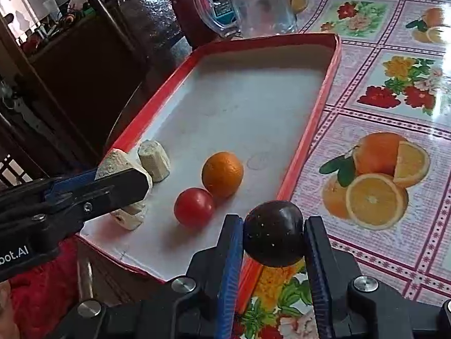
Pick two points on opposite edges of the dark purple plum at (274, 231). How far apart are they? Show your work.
Real span ≈ 2.6 cm
Endpoints: (274, 200), (274, 267)
Span in the image = 267 − 200 = 67 px
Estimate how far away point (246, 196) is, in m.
0.253
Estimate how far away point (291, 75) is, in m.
0.354
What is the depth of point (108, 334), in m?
0.061
